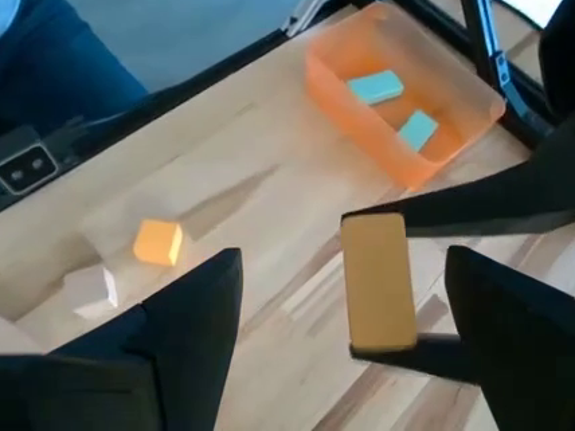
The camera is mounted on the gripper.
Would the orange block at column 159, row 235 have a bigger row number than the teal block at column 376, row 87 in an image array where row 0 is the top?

Yes

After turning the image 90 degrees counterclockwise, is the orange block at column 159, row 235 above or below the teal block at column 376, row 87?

Below

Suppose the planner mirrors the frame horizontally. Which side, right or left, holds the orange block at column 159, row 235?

Right

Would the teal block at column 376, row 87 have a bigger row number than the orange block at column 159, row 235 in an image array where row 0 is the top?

No

